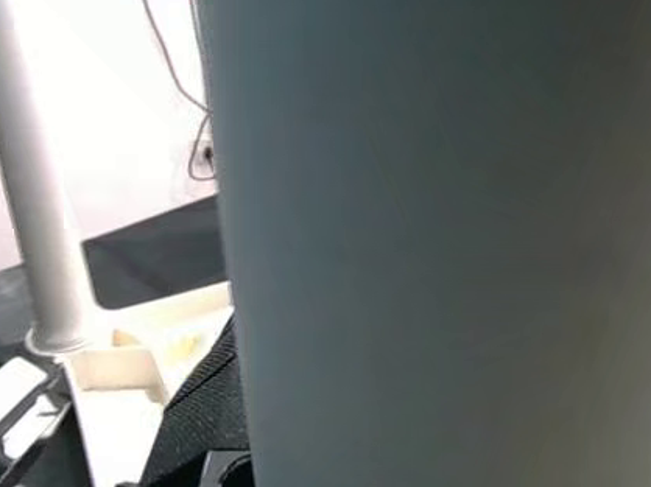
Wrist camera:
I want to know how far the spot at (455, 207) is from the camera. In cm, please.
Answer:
Roughly 4.3 centimetres.
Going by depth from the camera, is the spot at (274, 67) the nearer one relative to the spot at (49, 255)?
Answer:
Yes.
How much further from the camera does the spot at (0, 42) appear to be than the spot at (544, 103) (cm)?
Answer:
Roughly 34.3 centimetres.
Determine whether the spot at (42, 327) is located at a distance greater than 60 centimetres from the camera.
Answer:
No.
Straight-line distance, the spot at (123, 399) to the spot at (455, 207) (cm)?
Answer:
Roughly 40.5 centimetres.
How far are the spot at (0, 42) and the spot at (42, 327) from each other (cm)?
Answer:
Roughly 18.4 centimetres.
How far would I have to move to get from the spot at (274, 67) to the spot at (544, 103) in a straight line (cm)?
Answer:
Roughly 1.9 centimetres.
